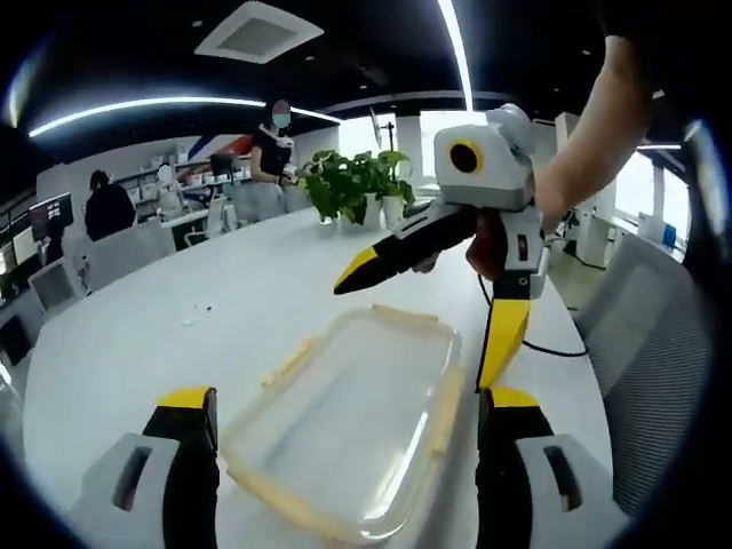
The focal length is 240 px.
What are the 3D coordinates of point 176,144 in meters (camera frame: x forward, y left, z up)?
(3.530, 3.942, 2.862)

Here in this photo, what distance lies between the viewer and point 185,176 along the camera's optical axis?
3.924 meters

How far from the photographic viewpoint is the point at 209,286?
1.511ft

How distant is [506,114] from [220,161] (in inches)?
172.86

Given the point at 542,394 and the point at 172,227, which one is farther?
the point at 172,227

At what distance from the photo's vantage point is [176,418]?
0.203 feet

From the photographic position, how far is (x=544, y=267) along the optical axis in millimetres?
118

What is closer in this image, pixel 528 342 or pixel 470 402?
pixel 470 402

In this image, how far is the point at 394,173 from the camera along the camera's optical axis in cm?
76.4

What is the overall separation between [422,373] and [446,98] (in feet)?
18.745

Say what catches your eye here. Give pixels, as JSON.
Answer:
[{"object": "clear container", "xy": [349, 429]}]

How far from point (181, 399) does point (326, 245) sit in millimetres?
616

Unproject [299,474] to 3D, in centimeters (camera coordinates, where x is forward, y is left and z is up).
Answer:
(13.4, 4.5, -15.0)

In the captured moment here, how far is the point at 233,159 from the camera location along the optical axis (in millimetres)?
3481

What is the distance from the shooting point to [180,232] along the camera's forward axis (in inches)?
95.31

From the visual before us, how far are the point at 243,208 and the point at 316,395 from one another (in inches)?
86.94

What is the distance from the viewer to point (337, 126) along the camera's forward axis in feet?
17.235

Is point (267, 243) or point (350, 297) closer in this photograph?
point (350, 297)
